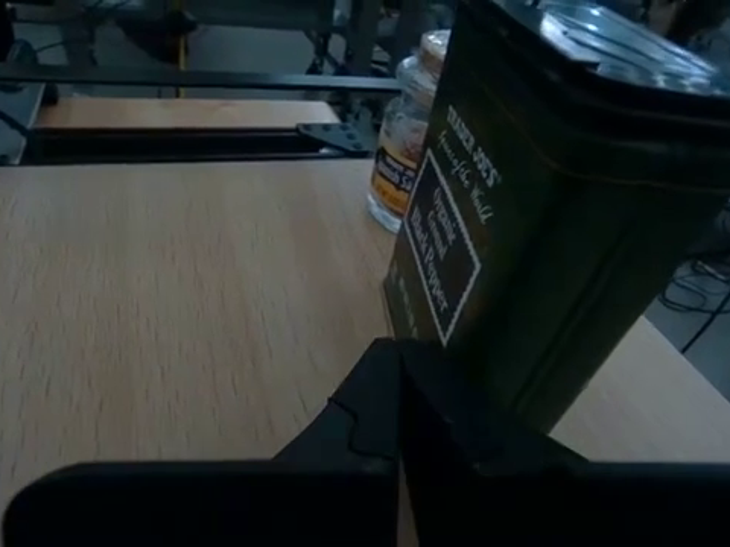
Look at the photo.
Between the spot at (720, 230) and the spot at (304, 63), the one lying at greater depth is the spot at (304, 63).
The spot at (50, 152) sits forty-one centimetres from the camera.
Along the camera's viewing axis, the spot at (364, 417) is seven centimetres out.
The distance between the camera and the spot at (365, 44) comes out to two hundred twenty-two centimetres.
